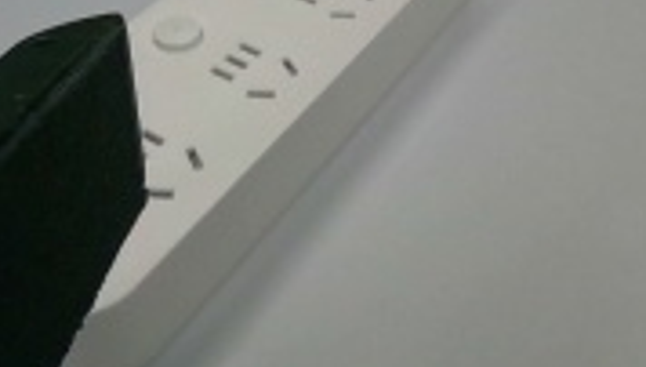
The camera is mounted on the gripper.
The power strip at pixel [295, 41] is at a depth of 0.239 metres.
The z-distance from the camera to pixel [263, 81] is 0.228 metres.
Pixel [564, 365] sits 0.203 metres from the camera.
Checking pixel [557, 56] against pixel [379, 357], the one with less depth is pixel [379, 357].
